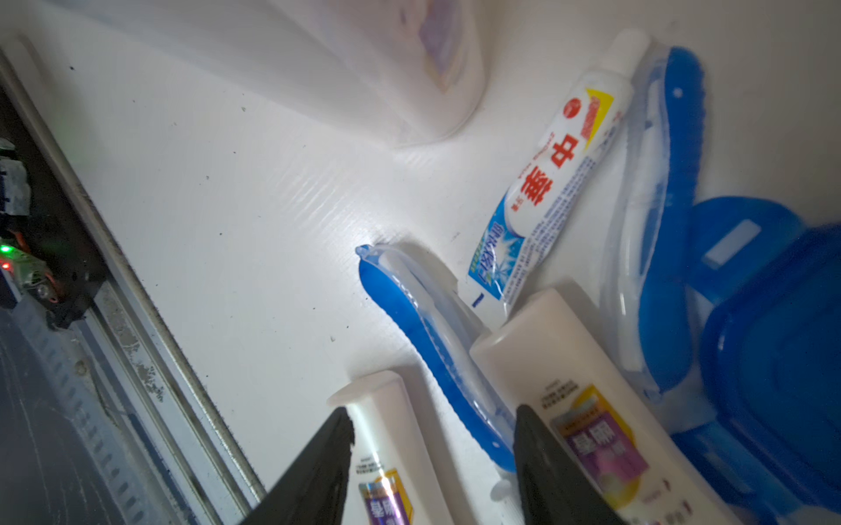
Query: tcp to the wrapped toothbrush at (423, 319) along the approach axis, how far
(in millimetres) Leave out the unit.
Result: 37
